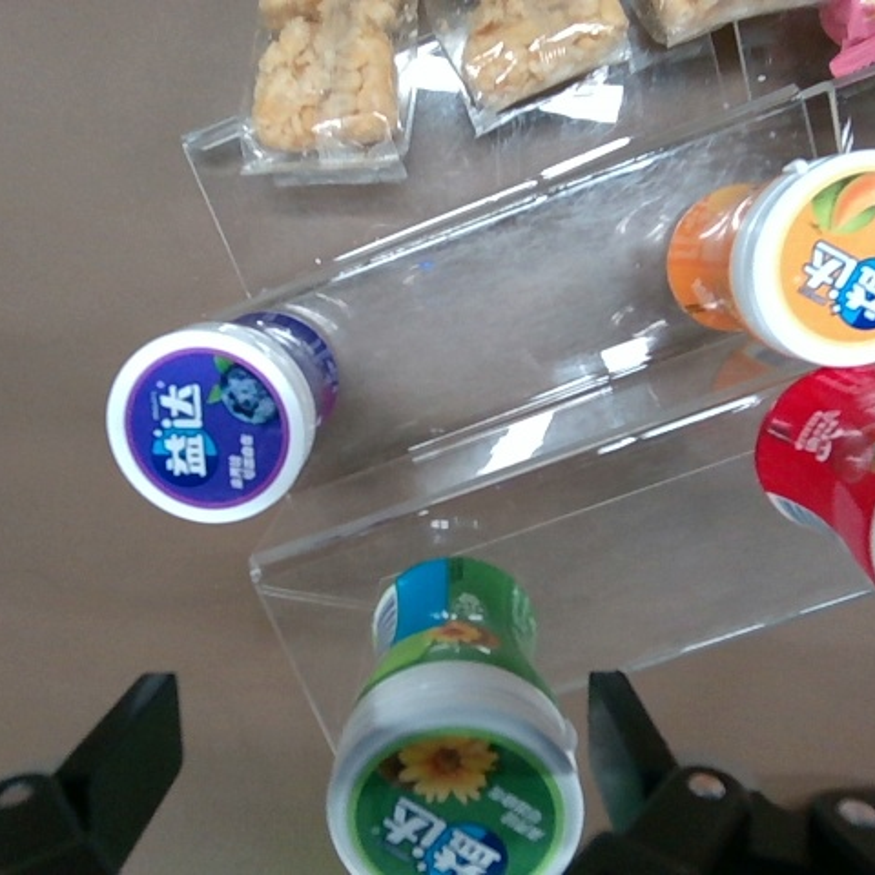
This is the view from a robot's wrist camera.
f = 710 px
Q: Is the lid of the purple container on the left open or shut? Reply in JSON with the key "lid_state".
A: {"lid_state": "shut"}
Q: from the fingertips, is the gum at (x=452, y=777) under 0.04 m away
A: Yep
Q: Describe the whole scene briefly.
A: A clear plastic display stand with stepped shelves sits on a brownish surface, holding small colourful containers and some clear-wrapped snack pieces. The black fingers of a gripper reach in from the bottom of the view.
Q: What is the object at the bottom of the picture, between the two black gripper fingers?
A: It is a small green bottle with a white-rimmed lid that has a yellow flower on it.
